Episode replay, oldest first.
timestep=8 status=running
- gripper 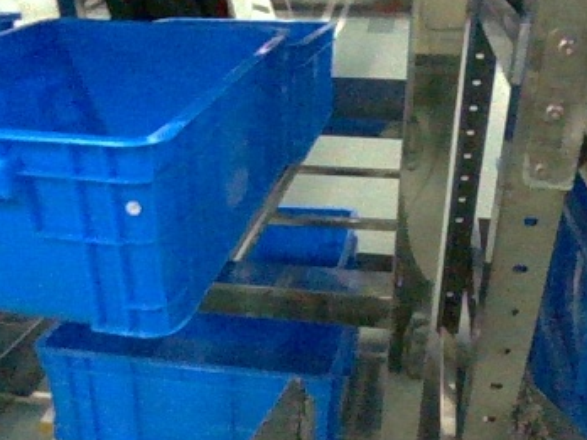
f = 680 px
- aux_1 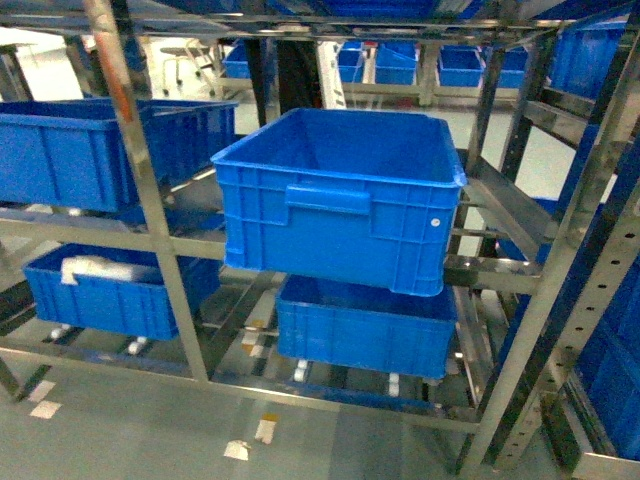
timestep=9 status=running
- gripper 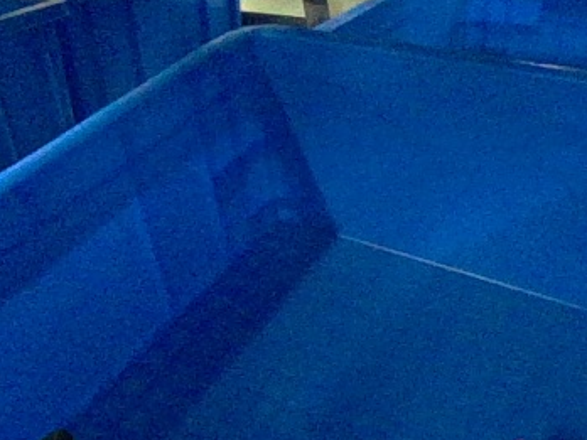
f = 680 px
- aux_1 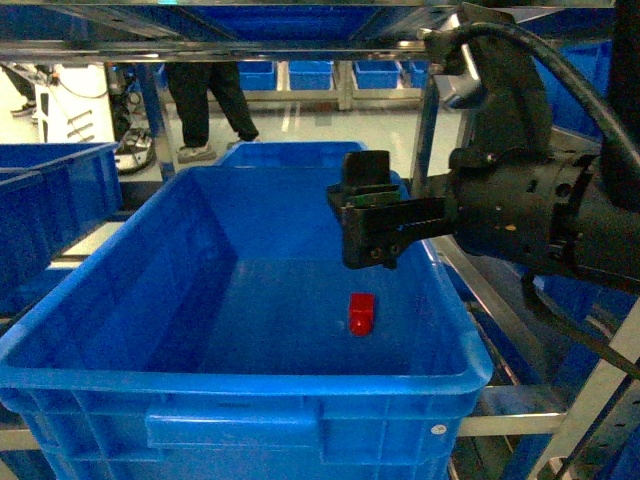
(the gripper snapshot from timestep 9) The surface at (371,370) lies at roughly 42 cm from the camera.
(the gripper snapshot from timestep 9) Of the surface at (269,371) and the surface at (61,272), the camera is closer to the surface at (61,272).
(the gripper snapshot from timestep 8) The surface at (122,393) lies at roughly 91 cm from the camera.
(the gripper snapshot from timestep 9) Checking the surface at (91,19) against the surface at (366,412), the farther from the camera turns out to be the surface at (91,19).
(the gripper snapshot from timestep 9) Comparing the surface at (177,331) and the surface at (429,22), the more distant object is the surface at (429,22).
